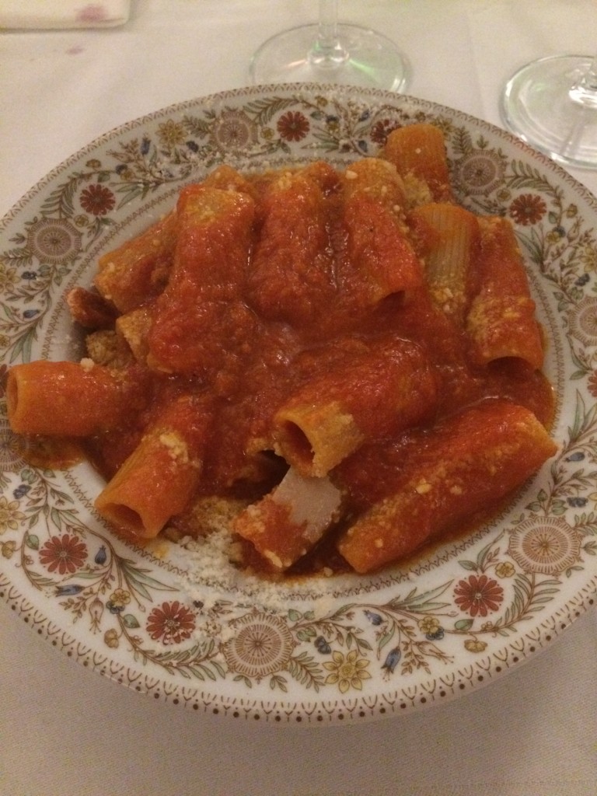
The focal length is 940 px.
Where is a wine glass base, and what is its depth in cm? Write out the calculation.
Pixel: (349, 71)
Endpoints: (253, 56), (407, 62)
Size in pixels = sqrt((407 - 253)^2 + (62 - 56)^2) = 154 px
True size: about 7.4 cm
Distance = focal length * true size / size in pixels = 940 * 7.4 / 154 = 45.2 cm
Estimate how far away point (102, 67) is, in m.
0.449
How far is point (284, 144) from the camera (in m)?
0.368
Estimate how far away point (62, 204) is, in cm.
34.5
